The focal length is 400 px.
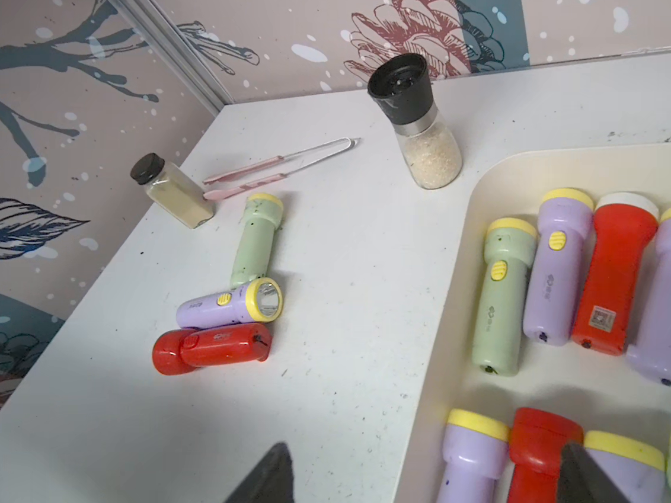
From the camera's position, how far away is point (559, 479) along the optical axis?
85mm

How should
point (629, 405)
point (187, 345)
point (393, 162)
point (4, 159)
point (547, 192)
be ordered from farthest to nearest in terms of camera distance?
1. point (4, 159)
2. point (393, 162)
3. point (187, 345)
4. point (547, 192)
5. point (629, 405)

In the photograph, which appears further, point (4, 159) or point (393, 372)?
point (4, 159)

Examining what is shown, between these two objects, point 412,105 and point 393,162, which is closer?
point 412,105

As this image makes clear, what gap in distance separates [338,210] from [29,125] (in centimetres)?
49.7

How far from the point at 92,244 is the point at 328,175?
44.8 centimetres

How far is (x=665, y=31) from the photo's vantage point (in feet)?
1.265

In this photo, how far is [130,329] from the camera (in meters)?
0.609

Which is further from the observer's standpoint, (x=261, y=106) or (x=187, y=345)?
(x=261, y=106)

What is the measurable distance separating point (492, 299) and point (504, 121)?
0.247 m

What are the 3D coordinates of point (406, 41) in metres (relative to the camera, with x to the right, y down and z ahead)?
(0.110, -0.294, 0.580)

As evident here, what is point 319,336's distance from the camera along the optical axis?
43.1cm

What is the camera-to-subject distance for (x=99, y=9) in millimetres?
743

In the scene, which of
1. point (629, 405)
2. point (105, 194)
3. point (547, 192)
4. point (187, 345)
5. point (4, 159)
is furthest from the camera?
point (105, 194)

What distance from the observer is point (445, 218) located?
42.0 centimetres

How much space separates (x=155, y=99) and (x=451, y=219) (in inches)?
25.40

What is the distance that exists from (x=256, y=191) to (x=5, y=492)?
1.402 ft

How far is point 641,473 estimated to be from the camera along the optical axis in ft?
0.644

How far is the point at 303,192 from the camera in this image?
0.575 meters

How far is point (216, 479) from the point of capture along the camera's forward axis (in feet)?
1.346

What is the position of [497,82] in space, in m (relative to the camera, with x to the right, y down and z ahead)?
(0.214, -0.209, 0.488)

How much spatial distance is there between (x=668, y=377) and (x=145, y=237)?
0.716m

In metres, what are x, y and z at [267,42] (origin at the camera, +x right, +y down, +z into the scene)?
(-0.108, -0.335, 0.716)
